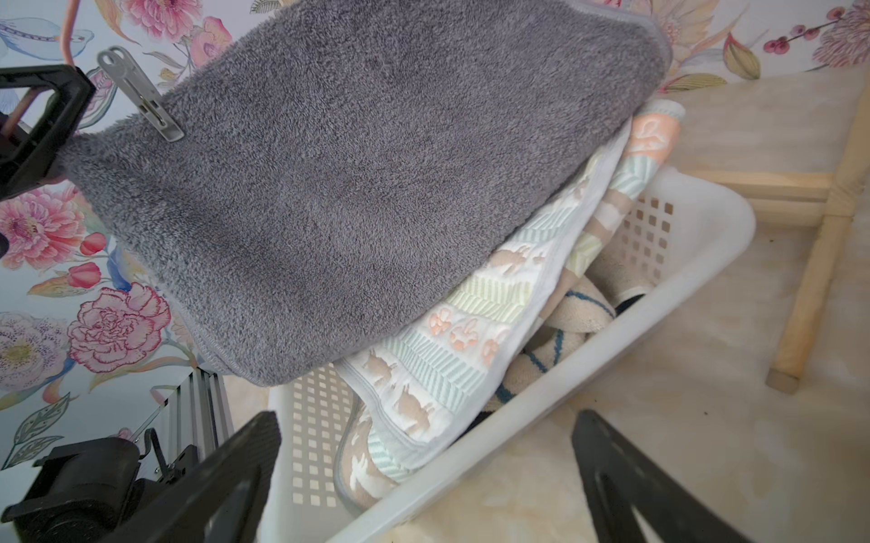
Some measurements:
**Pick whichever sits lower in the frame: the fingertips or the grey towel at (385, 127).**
the fingertips

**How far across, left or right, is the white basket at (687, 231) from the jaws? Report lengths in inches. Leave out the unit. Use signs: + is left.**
-6.6

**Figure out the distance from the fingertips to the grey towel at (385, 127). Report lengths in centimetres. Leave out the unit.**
19.9

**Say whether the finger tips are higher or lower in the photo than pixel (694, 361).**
lower

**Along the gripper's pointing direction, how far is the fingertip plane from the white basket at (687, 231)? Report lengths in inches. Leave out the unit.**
4.8

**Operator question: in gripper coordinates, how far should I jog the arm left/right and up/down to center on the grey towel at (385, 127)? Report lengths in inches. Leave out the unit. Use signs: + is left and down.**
1.3, -2.7

